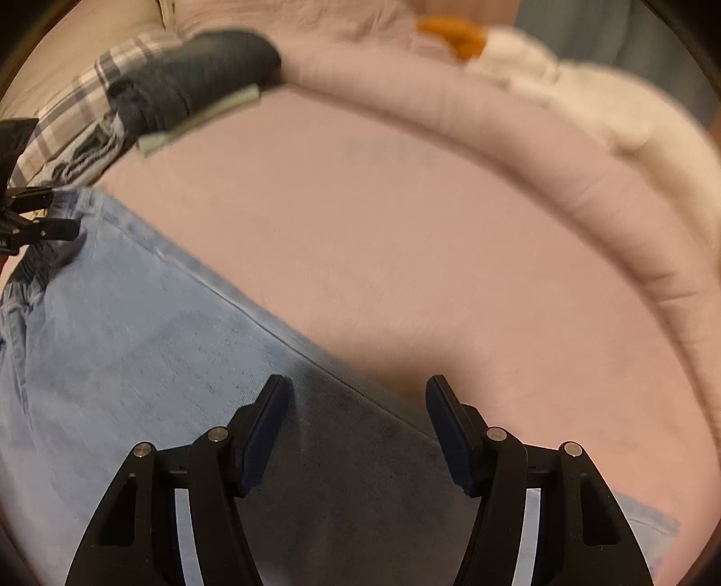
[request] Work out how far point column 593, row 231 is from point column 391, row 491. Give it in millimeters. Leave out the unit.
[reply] 242
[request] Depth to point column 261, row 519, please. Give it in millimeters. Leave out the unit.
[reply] 79
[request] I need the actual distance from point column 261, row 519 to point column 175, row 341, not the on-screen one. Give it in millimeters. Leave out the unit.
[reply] 87
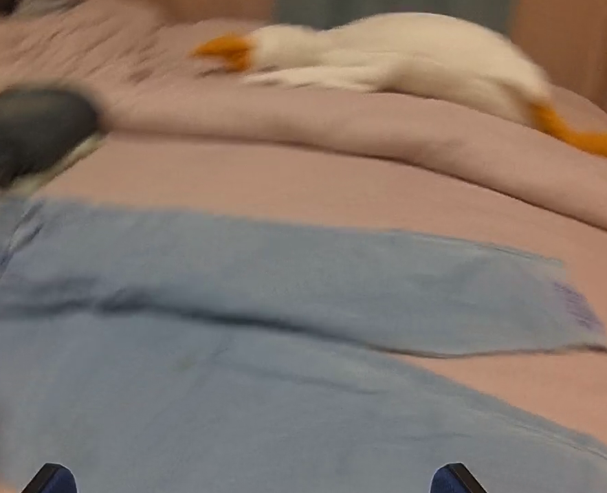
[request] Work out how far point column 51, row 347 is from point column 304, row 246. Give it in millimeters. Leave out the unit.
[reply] 200
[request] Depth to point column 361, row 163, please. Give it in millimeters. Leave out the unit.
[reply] 480
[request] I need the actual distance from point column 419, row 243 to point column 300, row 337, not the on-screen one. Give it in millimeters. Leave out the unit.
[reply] 159
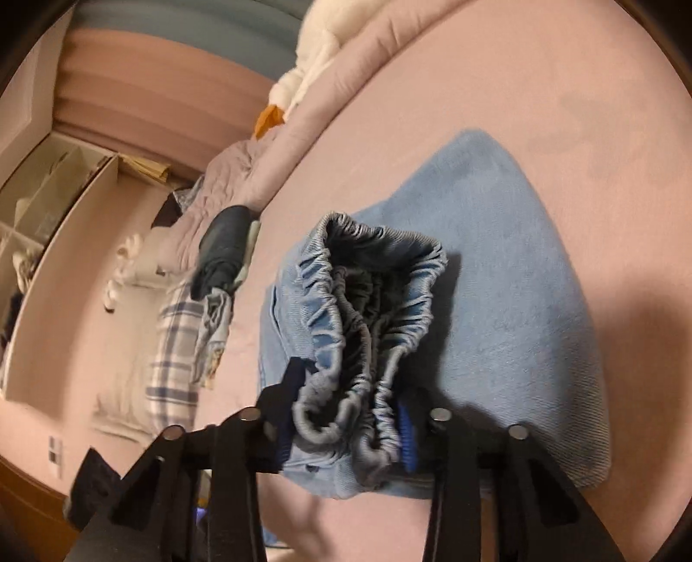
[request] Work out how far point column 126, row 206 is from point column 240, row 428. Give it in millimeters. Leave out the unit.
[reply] 1918
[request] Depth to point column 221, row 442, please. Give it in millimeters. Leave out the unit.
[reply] 61
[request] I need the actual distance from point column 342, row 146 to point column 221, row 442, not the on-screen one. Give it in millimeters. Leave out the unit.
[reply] 413
